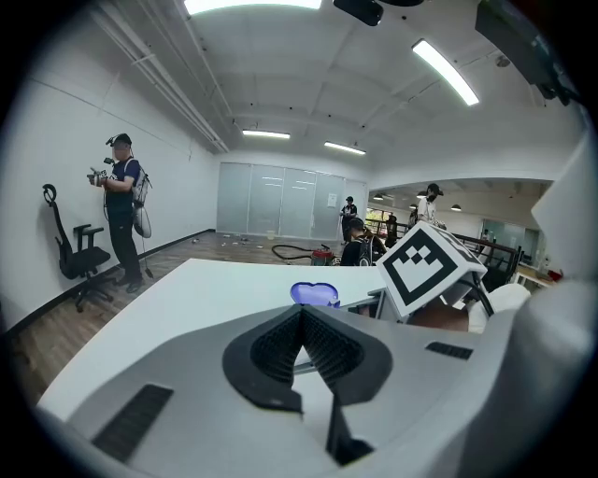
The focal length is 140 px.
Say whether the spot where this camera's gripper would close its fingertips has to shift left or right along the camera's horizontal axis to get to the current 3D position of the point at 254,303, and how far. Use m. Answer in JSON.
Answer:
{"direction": "left", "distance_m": 0.107}

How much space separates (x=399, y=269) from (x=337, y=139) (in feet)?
17.009

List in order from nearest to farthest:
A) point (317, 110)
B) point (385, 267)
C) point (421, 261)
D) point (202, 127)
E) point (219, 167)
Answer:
point (421, 261), point (385, 267), point (202, 127), point (317, 110), point (219, 167)

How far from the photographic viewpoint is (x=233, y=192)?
13.568 ft

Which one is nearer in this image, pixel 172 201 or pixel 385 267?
pixel 385 267

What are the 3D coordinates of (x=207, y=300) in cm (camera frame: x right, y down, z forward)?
(-20.2, 13.7, 26.5)

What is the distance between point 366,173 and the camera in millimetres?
4640

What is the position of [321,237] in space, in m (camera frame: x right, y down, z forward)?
(0.751, -0.011, 4.782)

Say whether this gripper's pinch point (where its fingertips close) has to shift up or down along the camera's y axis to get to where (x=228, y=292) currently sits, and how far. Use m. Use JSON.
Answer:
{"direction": "down", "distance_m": 0.079}

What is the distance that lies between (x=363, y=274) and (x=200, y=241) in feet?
11.984

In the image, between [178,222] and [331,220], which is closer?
[178,222]

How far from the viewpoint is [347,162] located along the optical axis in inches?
176.62

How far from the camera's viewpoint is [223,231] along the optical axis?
428.7cm

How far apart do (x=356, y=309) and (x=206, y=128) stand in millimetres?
4059

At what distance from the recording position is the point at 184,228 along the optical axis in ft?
9.265

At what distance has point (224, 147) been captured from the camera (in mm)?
3398

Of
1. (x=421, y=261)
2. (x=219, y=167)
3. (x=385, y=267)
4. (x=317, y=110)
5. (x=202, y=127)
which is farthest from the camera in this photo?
(x=219, y=167)

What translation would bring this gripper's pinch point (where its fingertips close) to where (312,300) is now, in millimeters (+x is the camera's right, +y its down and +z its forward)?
(17, 68, 151)

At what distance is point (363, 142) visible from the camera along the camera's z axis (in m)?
3.782

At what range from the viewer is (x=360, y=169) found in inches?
180.72

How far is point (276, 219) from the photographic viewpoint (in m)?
4.461

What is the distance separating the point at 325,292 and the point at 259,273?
9.06 inches

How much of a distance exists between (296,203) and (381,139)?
3325 millimetres

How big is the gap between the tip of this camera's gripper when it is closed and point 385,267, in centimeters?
8.7

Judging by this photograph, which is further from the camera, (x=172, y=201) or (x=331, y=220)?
(x=331, y=220)

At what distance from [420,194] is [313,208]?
374.5 centimetres

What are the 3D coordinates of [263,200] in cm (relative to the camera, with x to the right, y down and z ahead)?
(-113.6, -119.5, 431.1)
